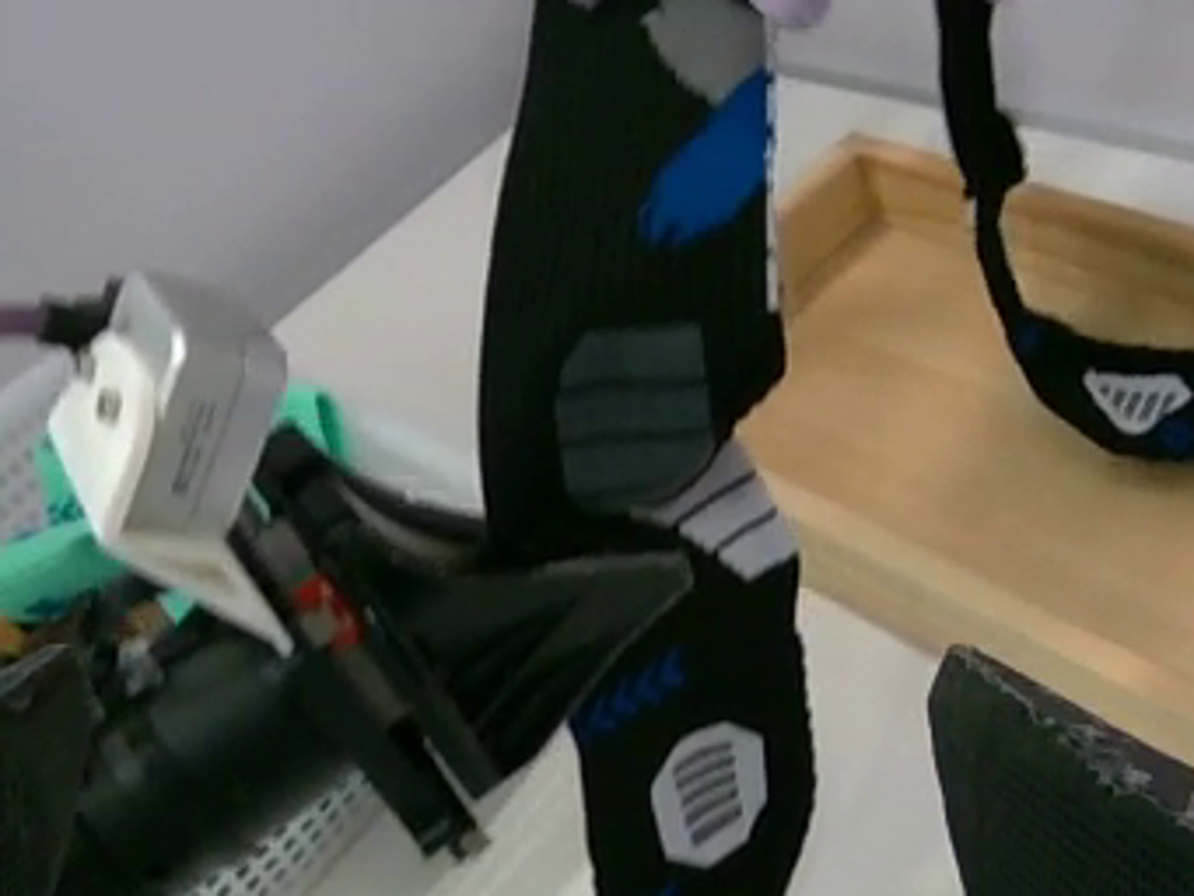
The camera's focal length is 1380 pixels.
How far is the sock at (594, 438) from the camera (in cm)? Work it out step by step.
Real size ≈ 6.4 cm
Edges: (480, 445), (728, 431)
Size in the image = √((728 - 480)² + (445 - 431)²) = 248 px
Depth = focal length × real size / size in the image = 1380 × 6.4 / 248 = 35.6 cm
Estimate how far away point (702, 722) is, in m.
0.41
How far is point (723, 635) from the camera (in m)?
0.40
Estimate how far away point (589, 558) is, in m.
0.36
